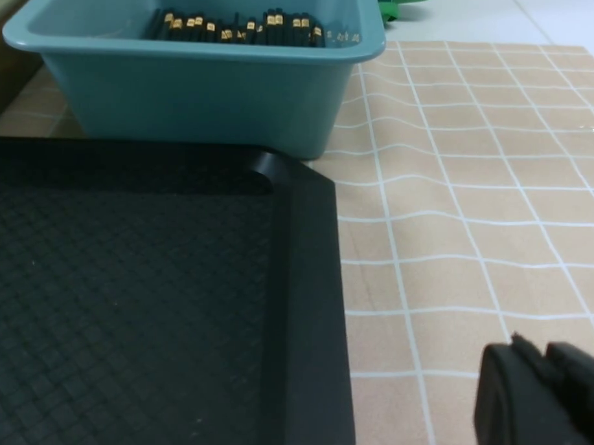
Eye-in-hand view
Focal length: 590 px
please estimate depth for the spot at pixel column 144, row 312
29.9 centimetres
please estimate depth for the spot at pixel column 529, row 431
8.1 centimetres
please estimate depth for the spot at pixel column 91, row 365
27.2 centimetres
